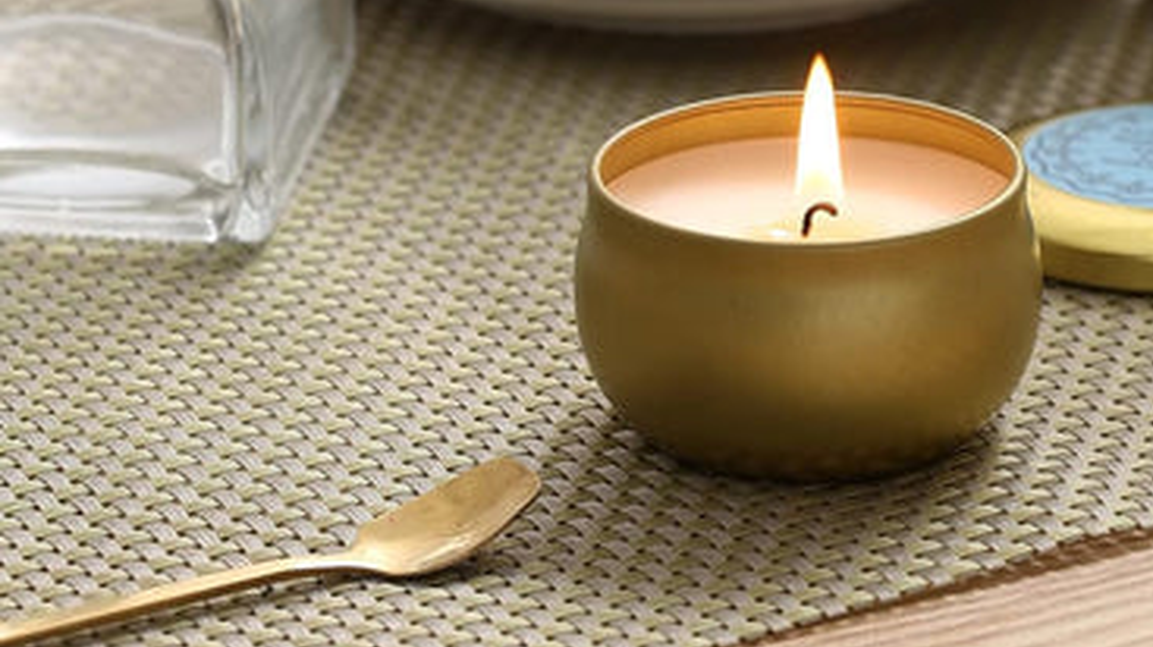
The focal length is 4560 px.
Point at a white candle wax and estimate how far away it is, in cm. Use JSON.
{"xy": [771, 190], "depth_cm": 64.0}
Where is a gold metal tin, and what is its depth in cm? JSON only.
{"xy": [808, 309], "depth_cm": 60.3}
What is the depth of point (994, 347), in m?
0.613
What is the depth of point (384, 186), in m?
0.711
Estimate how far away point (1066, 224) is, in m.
0.675
